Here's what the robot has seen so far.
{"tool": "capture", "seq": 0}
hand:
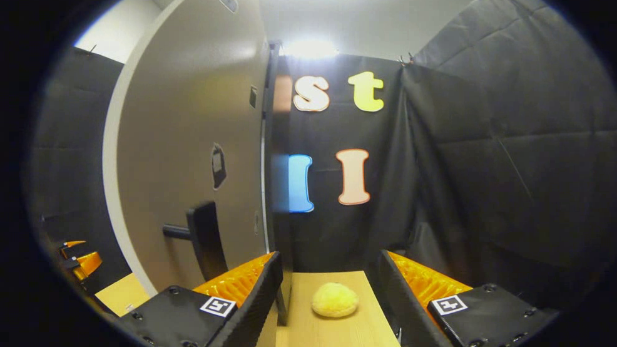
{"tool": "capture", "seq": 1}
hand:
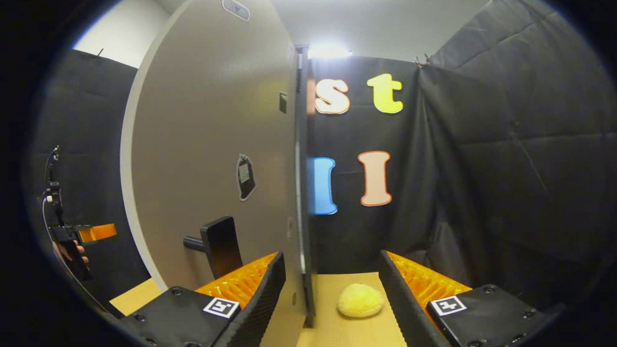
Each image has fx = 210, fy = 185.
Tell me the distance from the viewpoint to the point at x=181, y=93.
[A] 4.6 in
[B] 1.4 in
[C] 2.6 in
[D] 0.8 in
[A] 4.6 in
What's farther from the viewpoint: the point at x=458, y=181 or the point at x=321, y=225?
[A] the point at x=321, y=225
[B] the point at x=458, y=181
[A] the point at x=321, y=225
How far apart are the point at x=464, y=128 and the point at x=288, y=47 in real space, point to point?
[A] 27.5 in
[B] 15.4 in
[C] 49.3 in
[A] 27.5 in
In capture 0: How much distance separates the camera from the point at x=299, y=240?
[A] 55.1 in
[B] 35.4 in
[B] 35.4 in
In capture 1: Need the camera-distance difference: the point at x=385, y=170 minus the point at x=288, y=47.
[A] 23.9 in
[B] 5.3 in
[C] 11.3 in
[A] 23.9 in
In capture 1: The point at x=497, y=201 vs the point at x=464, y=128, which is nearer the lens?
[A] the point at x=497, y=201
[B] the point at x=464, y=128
[A] the point at x=497, y=201
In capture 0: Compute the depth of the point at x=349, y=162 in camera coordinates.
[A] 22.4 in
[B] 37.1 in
[B] 37.1 in
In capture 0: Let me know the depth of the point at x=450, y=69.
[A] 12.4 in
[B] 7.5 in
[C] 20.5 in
[C] 20.5 in
